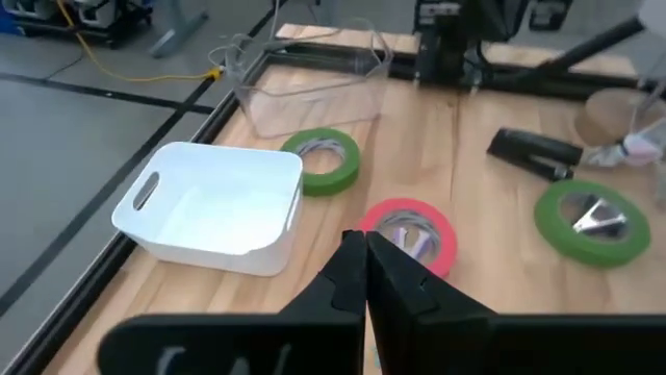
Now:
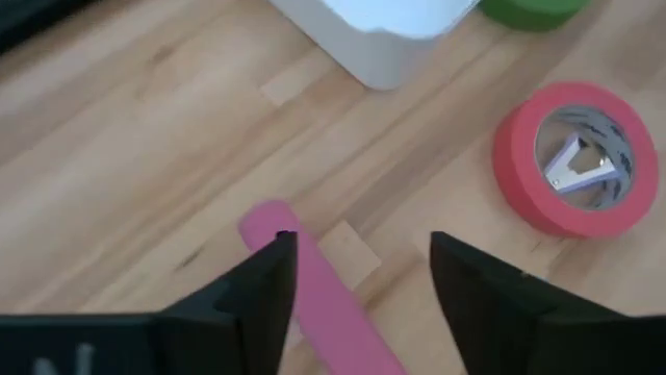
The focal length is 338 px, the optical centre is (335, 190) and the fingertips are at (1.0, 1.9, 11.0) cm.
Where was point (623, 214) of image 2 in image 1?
[447, 253]
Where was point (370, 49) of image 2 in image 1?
[253, 259]
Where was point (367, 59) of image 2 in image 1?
[256, 264]
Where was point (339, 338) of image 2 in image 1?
out of view
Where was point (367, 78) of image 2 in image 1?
[265, 272]
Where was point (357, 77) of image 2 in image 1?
[259, 275]
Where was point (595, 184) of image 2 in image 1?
[428, 245]
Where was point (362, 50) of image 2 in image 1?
[250, 262]
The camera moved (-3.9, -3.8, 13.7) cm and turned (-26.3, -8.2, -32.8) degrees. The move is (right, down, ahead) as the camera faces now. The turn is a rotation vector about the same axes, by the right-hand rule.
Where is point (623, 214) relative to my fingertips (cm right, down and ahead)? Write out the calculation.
Same point in image 1: (447, 253)
Lens distortion: small
Corrected for the turn = (447, 253) rotated by (26.3, 8.2, 32.8) degrees = (488, 170)
Disparity in x = 488 - 623 = -135 px
Pixels from centre = 488 - 335 = 153 px
Depth = (focal length · move right - pixels from centre · move ahead) / disparity = (338 · (-3.9) - 153 · 13.7) / (-135) = (-1318.2 - 2096.1) / (-135) = -3414.3 / (-135) = 25.3 cm
Right of the camera ≈ 21.9 cm
Down from the camera ≈ 1.8 cm
Offset = (right, down, depth) - fingertips = (21.9, 1.8, 25.3) - (1.0, 1.9, 11.0) = (20.9, -0.1, 14.3) cm
Between the fingers? no
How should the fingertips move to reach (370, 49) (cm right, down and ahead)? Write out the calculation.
Same point in image 1: (253, 259)
Lens distortion: small
Corrected for the turn = (253, 259) rotated by (26.3, 8.2, 32.8) degrees = (319, 66)
Disparity in x = 319 - 370 = -51 px
Pixels from centre = 319 - 335 = -16 px
Depth = (focal length · move right - pixels from centre · move ahead) / disparity = (338 · (-3.9) - (-16) · 13.7) / (-51) = (-1318.2 - (-219.2)) / (-51) = -1099 / (-51) = 21.5 cm
Right of the camera = (x - centre x) · depth / focal length = (370 - 335) · 21.5 / 338 = 2.2 cm
Down from the camera = (y - centre y) · depth / focal length = (49 - 190) · 21.5 / 338 = -9.0 cm
Offset = (right, down, depth) - fingertips = (2.2, -9.0, 21.5) - (1.0, 1.9, 11.0) = (1.2, -10.9, 10.5) cm
Between the fingers? no
